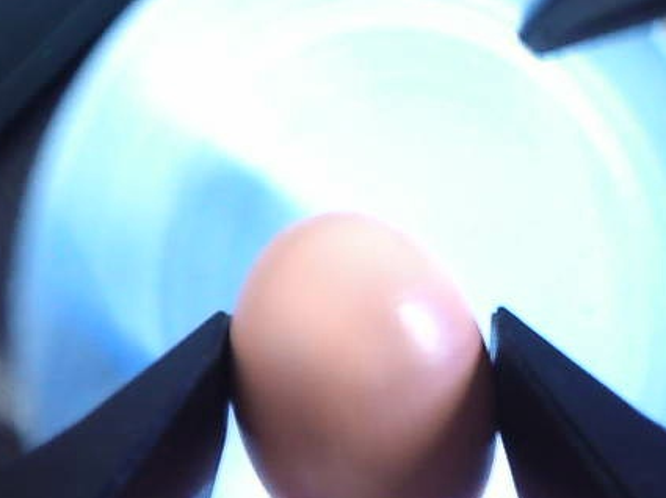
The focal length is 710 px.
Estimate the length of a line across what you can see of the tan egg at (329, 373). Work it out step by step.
Real size ≈ 3.7 cm
Edge pixels: (235, 376), (490, 370)
Size in the image = √((490 − 235)² + (376 − 370)²) = 255 px
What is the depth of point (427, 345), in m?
0.096
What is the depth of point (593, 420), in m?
0.087
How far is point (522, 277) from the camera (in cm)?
21.9
